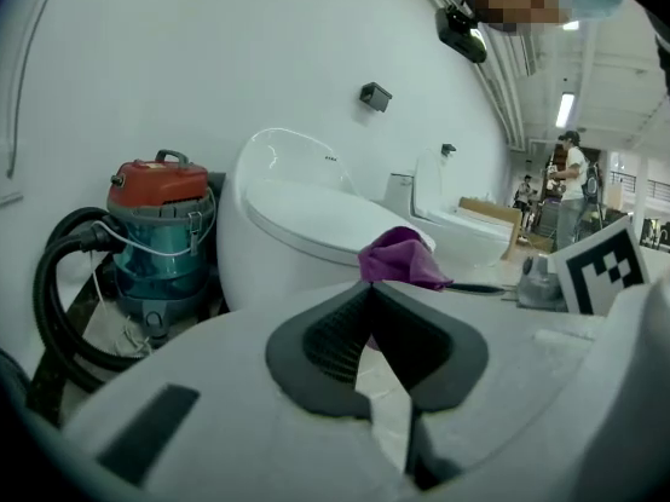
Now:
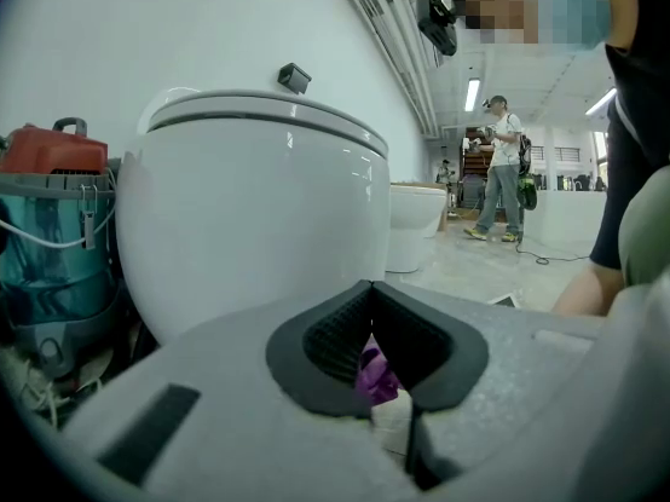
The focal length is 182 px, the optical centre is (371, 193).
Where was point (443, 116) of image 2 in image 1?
[531, 128]
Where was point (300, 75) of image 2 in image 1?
[381, 94]
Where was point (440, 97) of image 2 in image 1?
[530, 107]
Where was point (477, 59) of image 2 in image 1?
[572, 71]
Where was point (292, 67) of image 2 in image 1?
[373, 86]
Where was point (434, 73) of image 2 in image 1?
[525, 81]
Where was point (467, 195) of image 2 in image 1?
[544, 221]
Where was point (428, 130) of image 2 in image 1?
[514, 141]
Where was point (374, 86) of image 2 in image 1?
[457, 95]
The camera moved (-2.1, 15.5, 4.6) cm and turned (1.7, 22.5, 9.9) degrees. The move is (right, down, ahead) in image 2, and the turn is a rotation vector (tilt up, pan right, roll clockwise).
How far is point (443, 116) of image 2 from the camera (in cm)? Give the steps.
Same point in image 1: (531, 128)
Lens distortion: too large to triangulate
Estimated depth ≈ 469.1 cm
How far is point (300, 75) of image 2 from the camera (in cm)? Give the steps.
Same point in image 1: (381, 94)
Lens distortion: too large to triangulate
Estimated depth ≈ 93.3 cm
